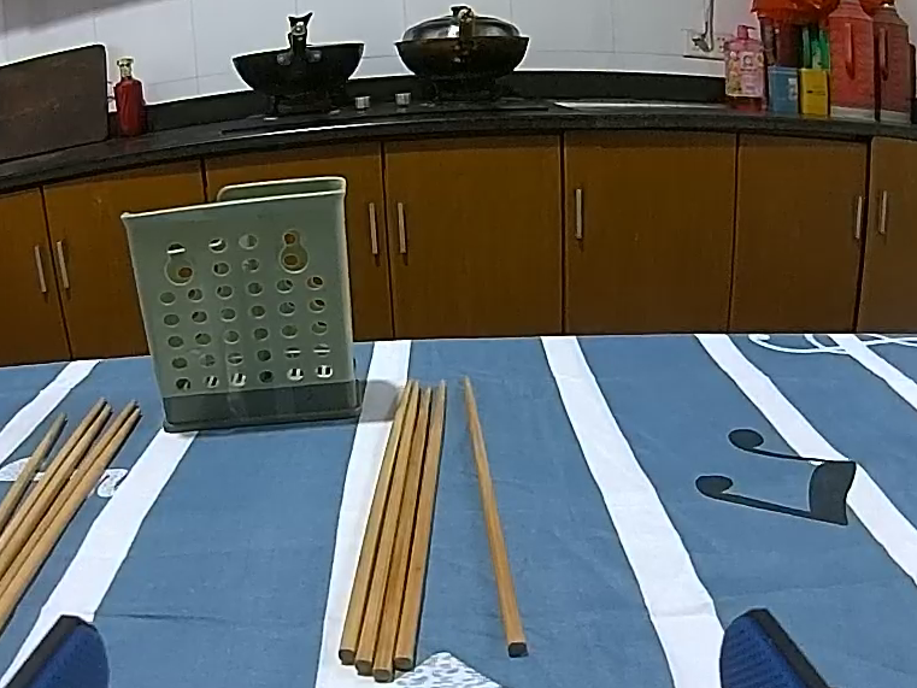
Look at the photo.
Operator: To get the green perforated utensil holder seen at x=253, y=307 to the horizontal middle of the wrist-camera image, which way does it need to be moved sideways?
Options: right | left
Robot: right
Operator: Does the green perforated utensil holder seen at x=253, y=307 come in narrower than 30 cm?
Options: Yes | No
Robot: Yes
